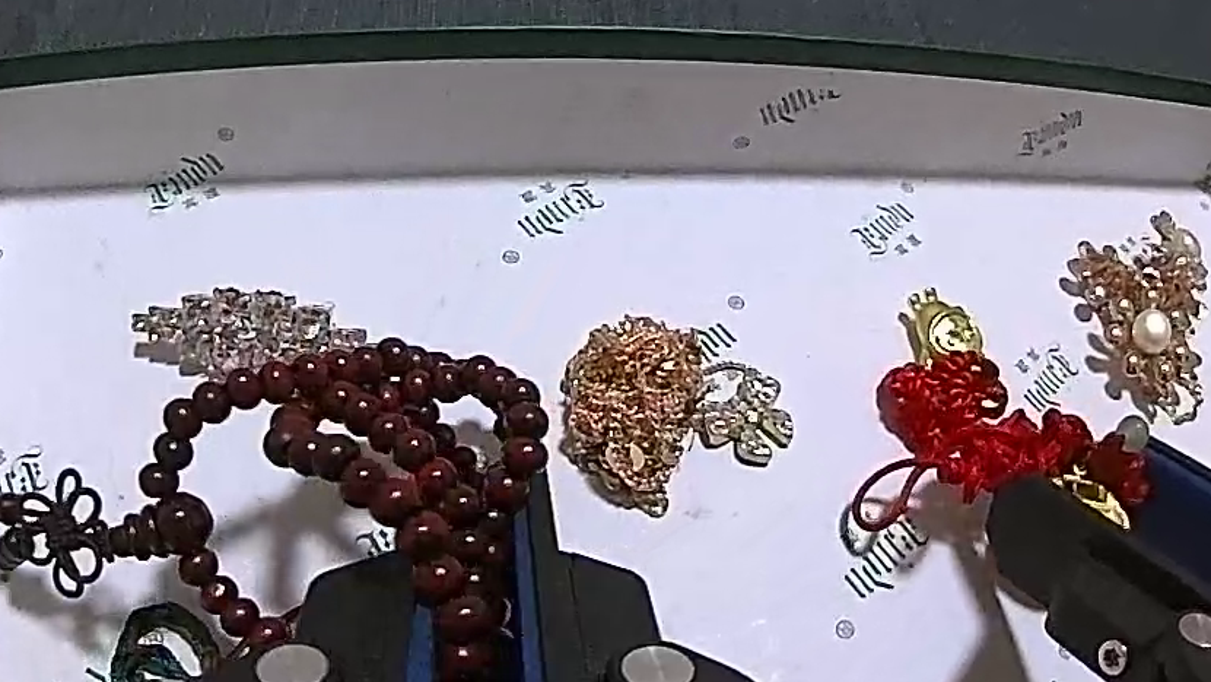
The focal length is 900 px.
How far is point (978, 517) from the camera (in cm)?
13.8
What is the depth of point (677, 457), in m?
0.144
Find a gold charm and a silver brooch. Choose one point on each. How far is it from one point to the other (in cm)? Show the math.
Gold charm: pixel (1143, 295), depth: about 15.8 cm
Silver brooch: pixel (228, 327), depth: about 15.6 cm
Offset across the image: about 18.9 cm
Depth offset = 15.8 - 15.6 = 0.2 cm
Straight-line distance = sqrt(offset across the image^2 + depth offset^2) = sqrt(18.9^2 + 0.2^2) = 18.9 cm
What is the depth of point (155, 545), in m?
0.116
